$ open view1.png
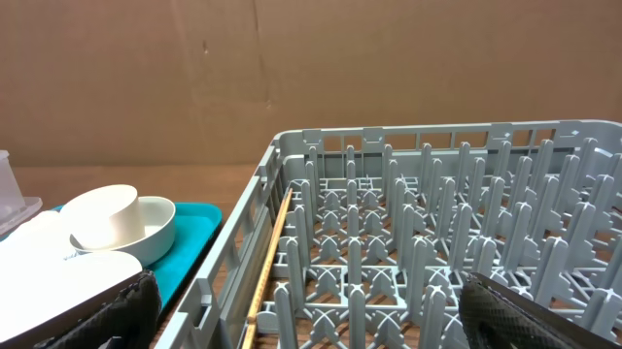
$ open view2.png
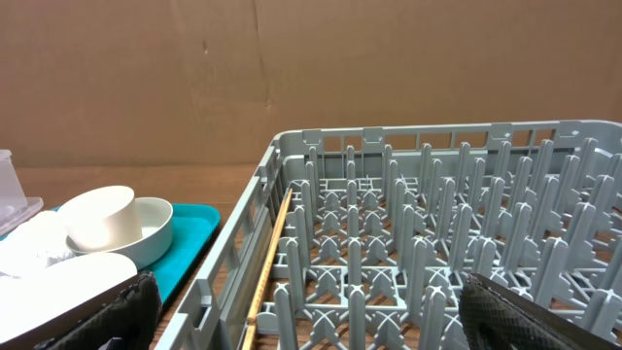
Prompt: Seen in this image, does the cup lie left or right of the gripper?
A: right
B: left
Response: B: left

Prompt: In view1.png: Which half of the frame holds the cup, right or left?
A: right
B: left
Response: B: left

